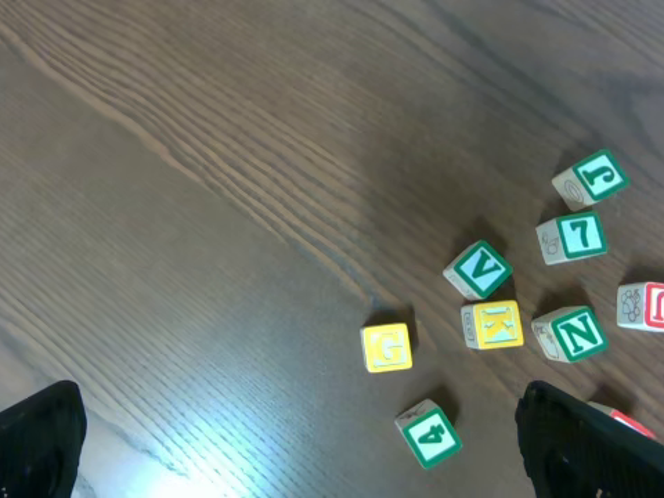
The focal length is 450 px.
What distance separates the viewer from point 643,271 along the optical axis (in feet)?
1.145

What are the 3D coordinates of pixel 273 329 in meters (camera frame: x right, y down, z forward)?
(-0.045, 0.061, 0.339)

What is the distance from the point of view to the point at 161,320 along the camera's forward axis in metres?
0.340

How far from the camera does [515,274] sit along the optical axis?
0.348 metres

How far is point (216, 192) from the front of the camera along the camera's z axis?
14.04 inches

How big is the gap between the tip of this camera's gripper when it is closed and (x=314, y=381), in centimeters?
24.7

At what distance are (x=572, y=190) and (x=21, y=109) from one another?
0.453 metres

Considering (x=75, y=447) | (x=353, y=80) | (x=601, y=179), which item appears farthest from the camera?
(x=353, y=80)

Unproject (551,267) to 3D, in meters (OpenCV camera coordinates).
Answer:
(0.163, 0.014, 0.349)

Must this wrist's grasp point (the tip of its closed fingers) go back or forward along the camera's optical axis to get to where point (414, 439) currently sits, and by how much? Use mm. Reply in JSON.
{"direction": "forward", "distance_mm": 205}

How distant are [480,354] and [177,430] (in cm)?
23.2

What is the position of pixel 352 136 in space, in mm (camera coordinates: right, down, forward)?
(15, -91, 365)

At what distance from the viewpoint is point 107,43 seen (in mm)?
379

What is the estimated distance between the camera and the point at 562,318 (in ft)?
1.027

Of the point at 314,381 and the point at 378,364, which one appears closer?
the point at 378,364

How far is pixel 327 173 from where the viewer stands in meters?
0.360

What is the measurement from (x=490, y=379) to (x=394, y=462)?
9.1 centimetres

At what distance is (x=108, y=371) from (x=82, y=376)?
2.2 cm

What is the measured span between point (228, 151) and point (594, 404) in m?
0.330

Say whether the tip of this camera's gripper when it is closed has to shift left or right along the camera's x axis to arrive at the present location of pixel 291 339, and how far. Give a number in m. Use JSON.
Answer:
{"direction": "left", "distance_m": 0.023}

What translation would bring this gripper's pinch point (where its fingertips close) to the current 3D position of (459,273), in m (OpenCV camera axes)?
(0.096, -0.017, 0.224)

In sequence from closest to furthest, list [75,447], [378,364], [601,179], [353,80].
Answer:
[75,447]
[378,364]
[601,179]
[353,80]

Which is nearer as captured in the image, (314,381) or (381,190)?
(314,381)

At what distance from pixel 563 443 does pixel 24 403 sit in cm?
9.7

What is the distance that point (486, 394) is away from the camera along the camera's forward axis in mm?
334

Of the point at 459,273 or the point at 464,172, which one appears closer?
the point at 459,273

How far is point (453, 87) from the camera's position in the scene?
0.373 m
